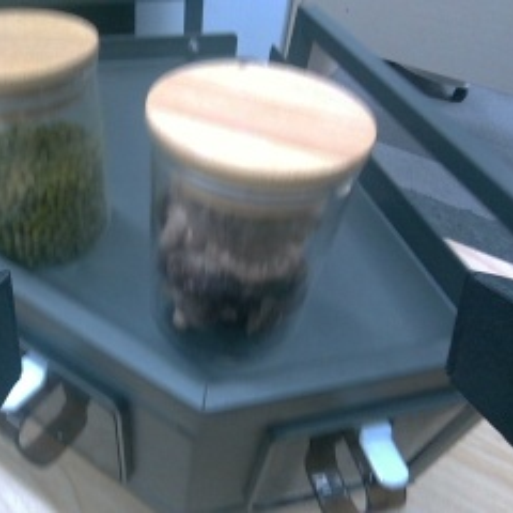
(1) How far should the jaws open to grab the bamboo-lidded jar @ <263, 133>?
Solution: about 5.6 centimetres
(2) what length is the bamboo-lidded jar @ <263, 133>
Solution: about 9.2 centimetres
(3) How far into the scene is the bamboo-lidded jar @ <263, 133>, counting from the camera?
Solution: about 12.4 centimetres
